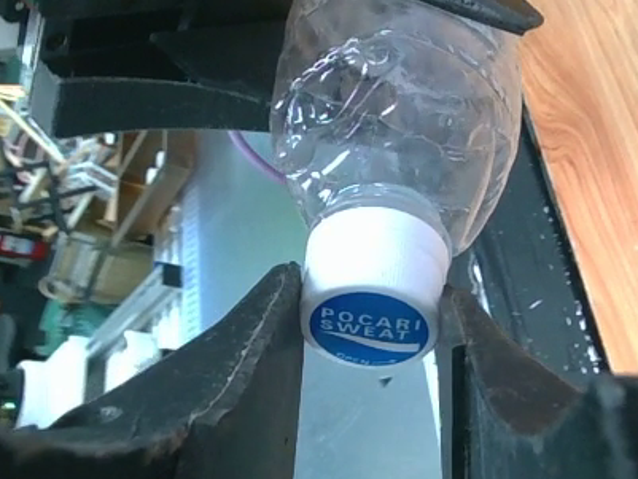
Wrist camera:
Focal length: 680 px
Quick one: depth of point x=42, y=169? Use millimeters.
About 3439 mm
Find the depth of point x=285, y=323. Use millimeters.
About 127 mm
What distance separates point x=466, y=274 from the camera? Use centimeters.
About 45.4 cm
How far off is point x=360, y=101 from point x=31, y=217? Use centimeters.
About 381.2 cm
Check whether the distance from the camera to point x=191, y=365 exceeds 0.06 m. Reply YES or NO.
YES
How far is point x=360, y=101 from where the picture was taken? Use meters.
About 0.159 m
